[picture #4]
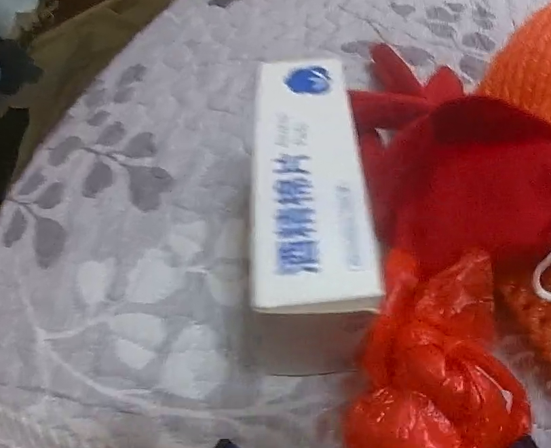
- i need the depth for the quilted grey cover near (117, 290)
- The distance from the camera to the quilted grey cover near (117, 290) is 16.9 cm.
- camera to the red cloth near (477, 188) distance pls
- In this image, the depth of the red cloth near (477, 188) is roughly 13.0 cm.
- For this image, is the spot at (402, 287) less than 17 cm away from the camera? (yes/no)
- Yes
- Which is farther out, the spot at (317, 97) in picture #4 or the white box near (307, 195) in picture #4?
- Of the spot at (317, 97) in picture #4 and the white box near (307, 195) in picture #4, the one farther from the camera is the spot at (317, 97) in picture #4.
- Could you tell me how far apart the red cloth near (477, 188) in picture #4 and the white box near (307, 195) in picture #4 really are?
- A string stretched from the red cloth near (477, 188) in picture #4 to the white box near (307, 195) in picture #4 would measure 6.2 cm.
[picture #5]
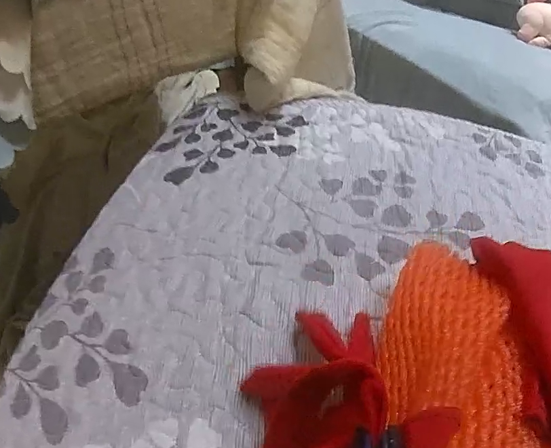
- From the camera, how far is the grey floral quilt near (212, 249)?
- In this image, the depth of the grey floral quilt near (212, 249) is roughly 30.9 cm.
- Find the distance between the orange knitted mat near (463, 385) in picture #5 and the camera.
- The orange knitted mat near (463, 385) in picture #5 sits 16.1 cm from the camera.
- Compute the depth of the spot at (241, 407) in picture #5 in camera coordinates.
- The depth of the spot at (241, 407) in picture #5 is 21.6 cm.
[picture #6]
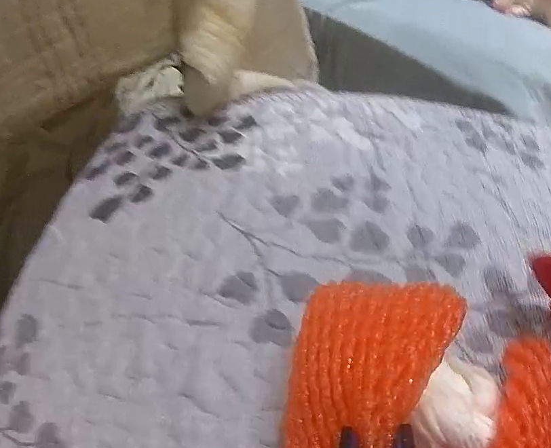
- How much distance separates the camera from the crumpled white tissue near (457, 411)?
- The crumpled white tissue near (457, 411) has a depth from the camera of 14.0 cm.
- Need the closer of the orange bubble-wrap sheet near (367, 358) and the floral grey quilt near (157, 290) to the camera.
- Measured from the camera, the closer of the orange bubble-wrap sheet near (367, 358) and the floral grey quilt near (157, 290) is the orange bubble-wrap sheet.
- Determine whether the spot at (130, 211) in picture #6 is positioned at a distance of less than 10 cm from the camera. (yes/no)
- No
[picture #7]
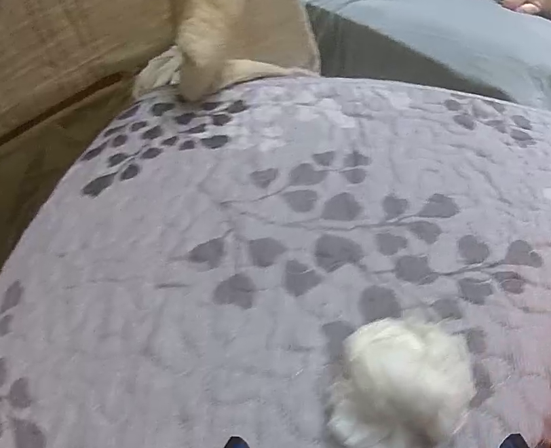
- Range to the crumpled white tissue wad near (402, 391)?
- The crumpled white tissue wad near (402, 391) sits 13.6 cm from the camera.
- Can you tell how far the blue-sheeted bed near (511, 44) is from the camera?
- The camera sees the blue-sheeted bed near (511, 44) at a depth of 62.4 cm.
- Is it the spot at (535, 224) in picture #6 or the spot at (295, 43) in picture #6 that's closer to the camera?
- Of the spot at (535, 224) in picture #6 and the spot at (295, 43) in picture #6, nearest the camera position is the spot at (535, 224) in picture #6.
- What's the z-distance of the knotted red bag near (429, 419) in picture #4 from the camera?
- The knotted red bag near (429, 419) in picture #4 has a depth from the camera of 9.3 cm.
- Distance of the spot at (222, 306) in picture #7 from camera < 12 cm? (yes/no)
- No
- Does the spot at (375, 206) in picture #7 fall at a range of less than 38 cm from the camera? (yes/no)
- Yes
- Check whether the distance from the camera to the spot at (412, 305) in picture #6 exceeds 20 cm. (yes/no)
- No
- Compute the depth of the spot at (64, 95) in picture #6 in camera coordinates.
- From the lens, the spot at (64, 95) in picture #6 is about 39.8 cm away.
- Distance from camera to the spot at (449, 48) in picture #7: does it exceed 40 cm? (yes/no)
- Yes
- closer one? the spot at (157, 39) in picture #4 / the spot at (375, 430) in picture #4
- Looking at the spot at (157, 39) in picture #4 and the spot at (375, 430) in picture #4, what sits nearer the lens is the spot at (375, 430) in picture #4.
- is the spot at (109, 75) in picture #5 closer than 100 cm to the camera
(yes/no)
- Yes
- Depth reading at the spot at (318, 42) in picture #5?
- From where the picture was taken, the spot at (318, 42) in picture #5 is about 56.4 cm away.
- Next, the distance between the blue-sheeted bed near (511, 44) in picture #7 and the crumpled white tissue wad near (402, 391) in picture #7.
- The real-world distance between the blue-sheeted bed near (511, 44) in picture #7 and the crumpled white tissue wad near (402, 391) in picture #7 is approximately 72.9 cm.
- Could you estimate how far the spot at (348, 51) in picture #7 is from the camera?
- The spot at (348, 51) in picture #7 lies at roughly 88.8 cm from the camera.
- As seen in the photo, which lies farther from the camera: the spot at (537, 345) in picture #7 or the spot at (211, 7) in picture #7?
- Given the spot at (537, 345) in picture #7 and the spot at (211, 7) in picture #7, the farther one from the lens is the spot at (211, 7) in picture #7.
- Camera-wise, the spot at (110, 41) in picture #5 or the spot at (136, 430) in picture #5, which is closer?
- Between the spot at (110, 41) in picture #5 and the spot at (136, 430) in picture #5, the one closer to the camera is the spot at (136, 430) in picture #5.
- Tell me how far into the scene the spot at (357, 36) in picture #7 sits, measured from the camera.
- The range from the camera to the spot at (357, 36) in picture #7 is 84.1 cm.
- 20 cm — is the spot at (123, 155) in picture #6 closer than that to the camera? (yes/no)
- No
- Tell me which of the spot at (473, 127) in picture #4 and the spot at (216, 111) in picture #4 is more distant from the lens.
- Of the spot at (473, 127) in picture #4 and the spot at (216, 111) in picture #4, the one sitting further away is the spot at (216, 111) in picture #4.
